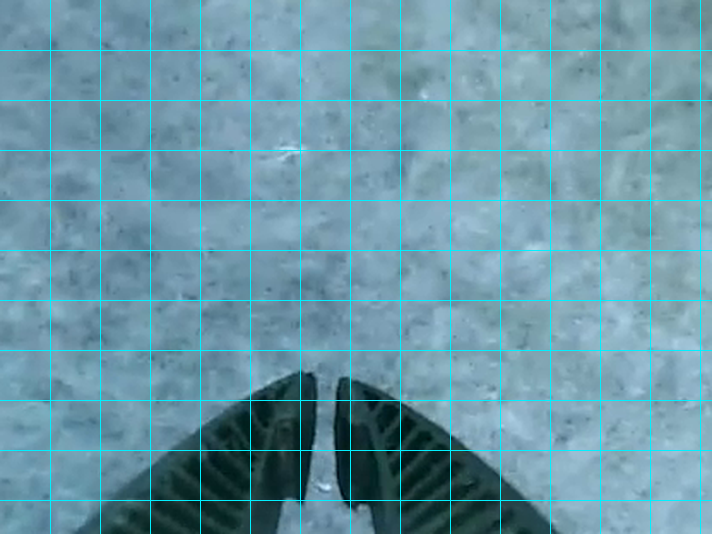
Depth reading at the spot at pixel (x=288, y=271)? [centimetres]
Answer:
14.2 centimeters
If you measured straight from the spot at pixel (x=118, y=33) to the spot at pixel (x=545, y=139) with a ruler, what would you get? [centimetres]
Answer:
8.3 centimeters
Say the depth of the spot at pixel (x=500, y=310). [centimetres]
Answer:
14.0 centimeters
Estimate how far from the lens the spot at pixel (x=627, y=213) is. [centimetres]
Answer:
14.3 centimeters
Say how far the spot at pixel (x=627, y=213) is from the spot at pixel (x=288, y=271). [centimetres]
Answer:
6.4 centimeters
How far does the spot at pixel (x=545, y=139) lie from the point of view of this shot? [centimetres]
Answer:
14.4 centimeters
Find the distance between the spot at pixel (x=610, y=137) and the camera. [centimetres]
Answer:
14.4 centimeters
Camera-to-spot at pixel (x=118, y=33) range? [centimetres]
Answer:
14.8 centimeters
